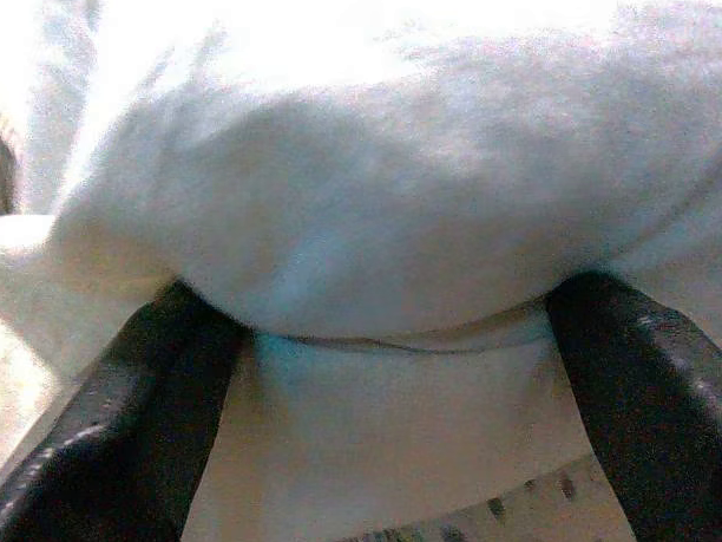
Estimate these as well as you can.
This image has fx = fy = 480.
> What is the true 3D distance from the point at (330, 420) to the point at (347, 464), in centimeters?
approx. 1.2 cm
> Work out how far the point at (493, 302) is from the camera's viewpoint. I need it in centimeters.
approx. 8.4 cm
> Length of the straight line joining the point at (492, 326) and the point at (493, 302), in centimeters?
approx. 0.9 cm
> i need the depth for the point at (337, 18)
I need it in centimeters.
approx. 6.6 cm
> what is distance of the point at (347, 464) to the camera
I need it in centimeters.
approx. 9.9 cm
